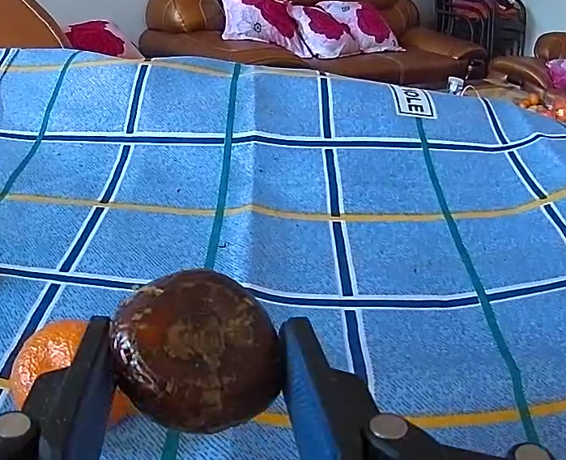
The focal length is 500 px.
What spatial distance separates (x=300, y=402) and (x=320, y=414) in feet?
0.04

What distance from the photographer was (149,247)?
0.28 m

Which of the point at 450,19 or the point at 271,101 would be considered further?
the point at 450,19

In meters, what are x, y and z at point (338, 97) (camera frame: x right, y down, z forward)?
(0.047, -0.108, 0.400)

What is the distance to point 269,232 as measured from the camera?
30.1 centimetres

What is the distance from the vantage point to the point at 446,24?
3.58 metres

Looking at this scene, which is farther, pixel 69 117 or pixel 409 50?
pixel 409 50

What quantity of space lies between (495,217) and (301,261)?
0.471ft

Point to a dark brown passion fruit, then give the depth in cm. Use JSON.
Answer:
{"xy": [196, 347], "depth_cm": 10.3}

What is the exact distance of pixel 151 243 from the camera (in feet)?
0.93

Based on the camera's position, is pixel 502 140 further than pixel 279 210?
Yes

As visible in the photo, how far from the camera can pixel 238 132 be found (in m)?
0.38

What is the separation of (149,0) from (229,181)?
2618mm

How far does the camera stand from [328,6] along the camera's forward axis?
274.7 cm

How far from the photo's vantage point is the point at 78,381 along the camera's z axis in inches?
3.42

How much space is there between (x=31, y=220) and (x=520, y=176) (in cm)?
35.3

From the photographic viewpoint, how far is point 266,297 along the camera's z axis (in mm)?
255

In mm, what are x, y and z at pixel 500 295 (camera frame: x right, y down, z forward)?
(125, 38, 264)
